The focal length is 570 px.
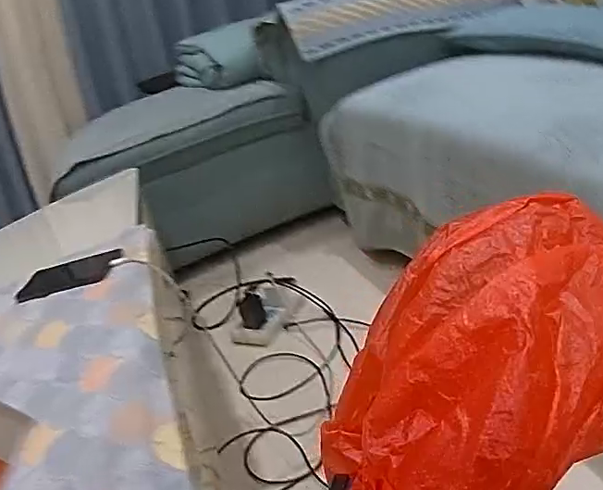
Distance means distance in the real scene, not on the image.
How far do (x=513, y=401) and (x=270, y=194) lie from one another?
1.533 m

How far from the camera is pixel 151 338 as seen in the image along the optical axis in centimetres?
54.4

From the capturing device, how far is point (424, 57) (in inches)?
54.21

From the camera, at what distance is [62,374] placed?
0.525 metres

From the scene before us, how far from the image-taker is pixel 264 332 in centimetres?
121.0

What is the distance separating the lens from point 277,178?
1597 millimetres

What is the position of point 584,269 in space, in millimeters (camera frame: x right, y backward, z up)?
(55, -102, -3)

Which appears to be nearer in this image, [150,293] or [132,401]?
[132,401]

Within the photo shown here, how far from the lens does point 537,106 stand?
0.821 meters

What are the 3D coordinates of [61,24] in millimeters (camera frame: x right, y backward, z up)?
(-1077, -2203, 981)

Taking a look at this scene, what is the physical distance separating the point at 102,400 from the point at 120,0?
2.255 m

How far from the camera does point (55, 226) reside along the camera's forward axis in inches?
43.13

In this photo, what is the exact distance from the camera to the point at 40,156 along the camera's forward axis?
2316 millimetres

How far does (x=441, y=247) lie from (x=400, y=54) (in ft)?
4.445

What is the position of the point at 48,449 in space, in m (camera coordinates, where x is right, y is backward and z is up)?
(-0.219, -0.421, -0.154)

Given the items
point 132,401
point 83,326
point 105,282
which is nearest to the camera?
point 132,401

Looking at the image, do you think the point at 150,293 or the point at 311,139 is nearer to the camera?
the point at 150,293

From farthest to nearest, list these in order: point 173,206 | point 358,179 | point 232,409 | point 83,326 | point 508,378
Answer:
point 173,206, point 358,179, point 232,409, point 83,326, point 508,378

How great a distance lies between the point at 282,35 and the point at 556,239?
1561 mm

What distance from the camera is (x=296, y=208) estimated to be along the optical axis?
5.449 feet

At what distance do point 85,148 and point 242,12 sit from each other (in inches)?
46.47

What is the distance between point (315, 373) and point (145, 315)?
55.0 centimetres

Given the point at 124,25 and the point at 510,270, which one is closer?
the point at 510,270
